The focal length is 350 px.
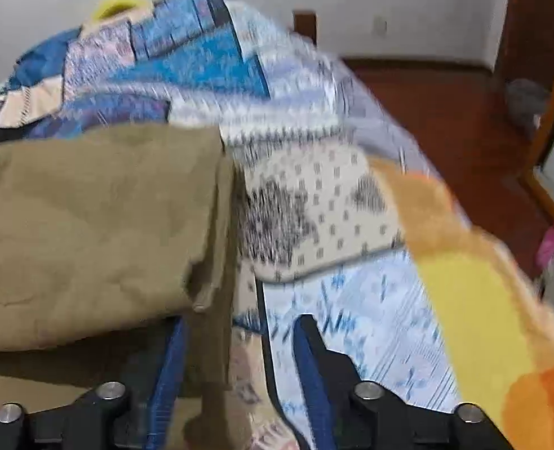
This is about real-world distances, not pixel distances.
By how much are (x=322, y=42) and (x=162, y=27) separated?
119.3cm

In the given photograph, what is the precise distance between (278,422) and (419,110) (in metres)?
1.614

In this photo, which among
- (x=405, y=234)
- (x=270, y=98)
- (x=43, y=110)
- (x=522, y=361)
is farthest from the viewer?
(x=43, y=110)

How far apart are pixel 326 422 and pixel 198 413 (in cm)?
9.6

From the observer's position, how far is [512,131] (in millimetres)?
1414

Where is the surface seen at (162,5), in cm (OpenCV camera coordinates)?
(-26.4, -54.8, 70.4)

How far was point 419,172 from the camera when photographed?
0.407 m

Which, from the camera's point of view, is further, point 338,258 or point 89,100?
point 89,100

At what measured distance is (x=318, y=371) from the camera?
0.085 meters

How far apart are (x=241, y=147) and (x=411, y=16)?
176.5 centimetres

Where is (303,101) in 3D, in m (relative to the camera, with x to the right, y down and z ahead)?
(0.042, -0.182, 0.492)

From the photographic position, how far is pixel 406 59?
5.840 ft

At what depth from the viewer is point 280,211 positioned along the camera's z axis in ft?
1.114

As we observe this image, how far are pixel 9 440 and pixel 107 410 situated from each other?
0.080 feet

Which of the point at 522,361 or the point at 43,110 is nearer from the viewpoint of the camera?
the point at 522,361

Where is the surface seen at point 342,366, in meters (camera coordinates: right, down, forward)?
(0.018, 0.037, 0.087)

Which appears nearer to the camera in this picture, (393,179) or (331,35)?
(393,179)

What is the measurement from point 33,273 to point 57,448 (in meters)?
0.141

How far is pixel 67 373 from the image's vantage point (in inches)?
5.78

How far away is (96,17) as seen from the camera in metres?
1.235

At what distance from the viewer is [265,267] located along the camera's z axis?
0.302 metres

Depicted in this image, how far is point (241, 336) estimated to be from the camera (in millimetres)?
222

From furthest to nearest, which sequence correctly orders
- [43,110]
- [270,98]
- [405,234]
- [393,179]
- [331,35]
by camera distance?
[331,35], [43,110], [270,98], [393,179], [405,234]
